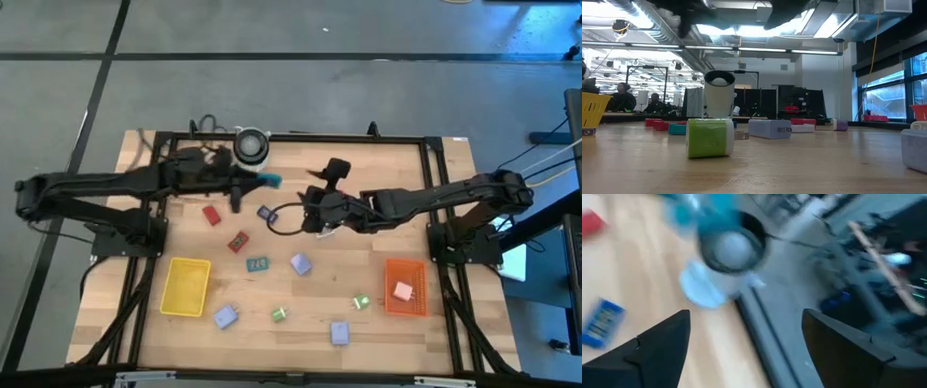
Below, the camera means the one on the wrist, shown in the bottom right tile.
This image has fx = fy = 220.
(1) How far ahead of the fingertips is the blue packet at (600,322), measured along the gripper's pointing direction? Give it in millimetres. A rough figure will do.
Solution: 158mm
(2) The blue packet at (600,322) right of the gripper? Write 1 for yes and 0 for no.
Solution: 0
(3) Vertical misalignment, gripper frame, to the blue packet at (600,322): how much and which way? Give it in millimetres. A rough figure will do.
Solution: down: 98mm
